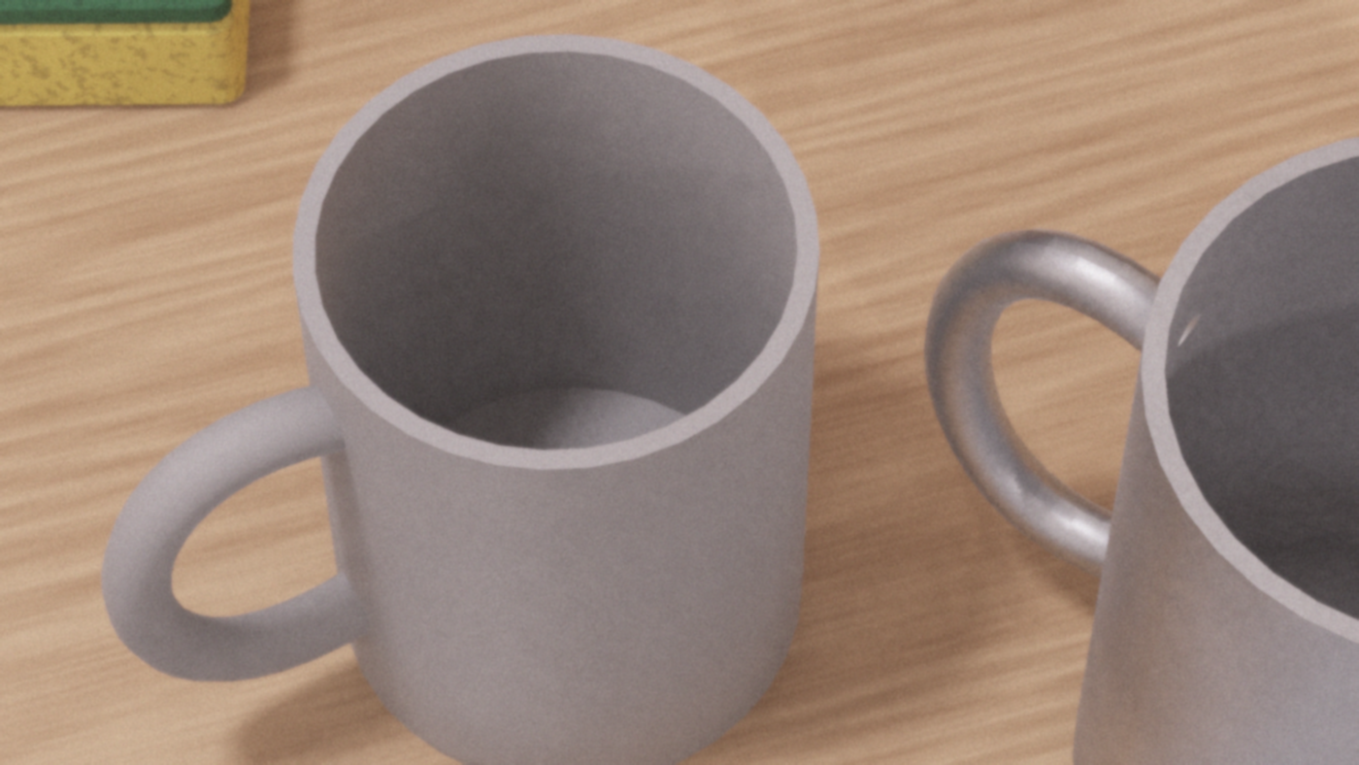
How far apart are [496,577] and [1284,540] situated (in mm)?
139

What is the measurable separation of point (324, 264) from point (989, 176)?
0.151 meters

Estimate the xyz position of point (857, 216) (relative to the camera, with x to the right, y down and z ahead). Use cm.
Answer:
(3.0, -2.8, 66.9)

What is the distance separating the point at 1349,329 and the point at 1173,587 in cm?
7.0

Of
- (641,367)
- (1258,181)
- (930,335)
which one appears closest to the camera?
(1258,181)

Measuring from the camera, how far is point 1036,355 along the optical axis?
0.654m

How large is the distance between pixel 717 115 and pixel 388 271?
5.9cm

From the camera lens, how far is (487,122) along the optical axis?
58.2 cm

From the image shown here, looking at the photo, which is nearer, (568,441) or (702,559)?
(702,559)

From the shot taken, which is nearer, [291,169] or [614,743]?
[614,743]

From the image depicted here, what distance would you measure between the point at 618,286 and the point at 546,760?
7.4cm

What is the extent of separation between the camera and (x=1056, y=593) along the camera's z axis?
0.630 m

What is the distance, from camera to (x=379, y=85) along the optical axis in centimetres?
68.4

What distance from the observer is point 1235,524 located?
0.620 m

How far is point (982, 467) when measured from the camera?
1.969 ft

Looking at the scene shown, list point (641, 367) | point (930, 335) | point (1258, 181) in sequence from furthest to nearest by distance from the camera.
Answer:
point (641, 367) → point (930, 335) → point (1258, 181)

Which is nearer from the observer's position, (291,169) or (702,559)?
(702,559)

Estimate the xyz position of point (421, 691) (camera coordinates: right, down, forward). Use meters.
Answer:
(-0.039, 0.046, 0.602)

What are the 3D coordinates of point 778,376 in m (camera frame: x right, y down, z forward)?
(0.013, -0.001, 0.545)

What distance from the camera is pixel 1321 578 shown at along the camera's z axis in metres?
0.627

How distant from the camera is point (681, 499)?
549 millimetres

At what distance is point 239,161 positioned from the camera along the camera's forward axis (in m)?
0.675

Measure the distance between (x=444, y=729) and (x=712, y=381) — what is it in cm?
7.0
